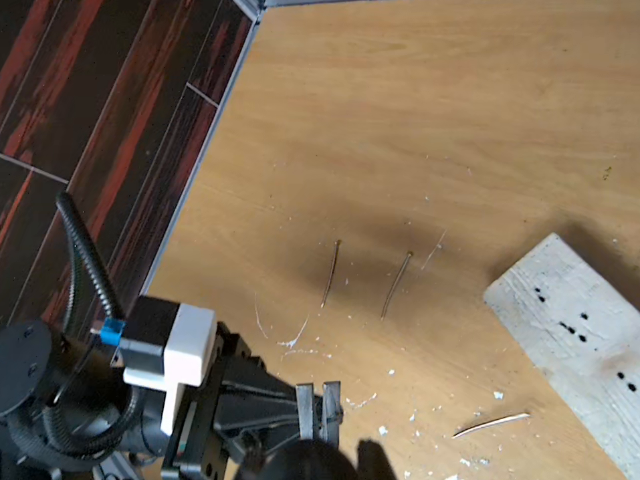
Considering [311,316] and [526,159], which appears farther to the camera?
[311,316]

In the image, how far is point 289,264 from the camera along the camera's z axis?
58.3cm

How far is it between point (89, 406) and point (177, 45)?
2.056ft

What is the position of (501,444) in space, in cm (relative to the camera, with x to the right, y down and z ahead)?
(15.3, 16.2, 40.0)

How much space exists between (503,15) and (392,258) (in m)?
0.282

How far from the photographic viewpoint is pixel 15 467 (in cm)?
28.6

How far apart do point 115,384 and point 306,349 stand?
0.903 feet

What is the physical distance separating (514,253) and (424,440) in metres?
0.184

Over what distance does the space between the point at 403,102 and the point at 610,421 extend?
1.195 ft

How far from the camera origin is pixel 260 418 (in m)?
0.277

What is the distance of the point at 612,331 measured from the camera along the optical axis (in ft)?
1.128

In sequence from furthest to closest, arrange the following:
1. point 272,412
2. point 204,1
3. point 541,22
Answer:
point 204,1
point 541,22
point 272,412

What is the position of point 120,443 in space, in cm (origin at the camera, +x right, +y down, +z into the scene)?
(-12.9, 12.2, 28.8)

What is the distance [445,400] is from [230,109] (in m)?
0.539

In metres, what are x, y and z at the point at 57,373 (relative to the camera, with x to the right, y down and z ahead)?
(-0.155, 0.073, 0.260)

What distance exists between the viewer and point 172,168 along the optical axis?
31.38 inches

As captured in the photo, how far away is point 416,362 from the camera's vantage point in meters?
0.458

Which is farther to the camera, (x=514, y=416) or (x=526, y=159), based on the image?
(x=526, y=159)

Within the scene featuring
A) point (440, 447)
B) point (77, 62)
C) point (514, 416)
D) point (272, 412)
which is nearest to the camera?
point (272, 412)

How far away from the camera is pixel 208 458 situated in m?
0.267

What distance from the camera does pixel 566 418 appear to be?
38.0cm

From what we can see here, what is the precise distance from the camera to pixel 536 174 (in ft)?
1.445

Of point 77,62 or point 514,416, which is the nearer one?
point 514,416
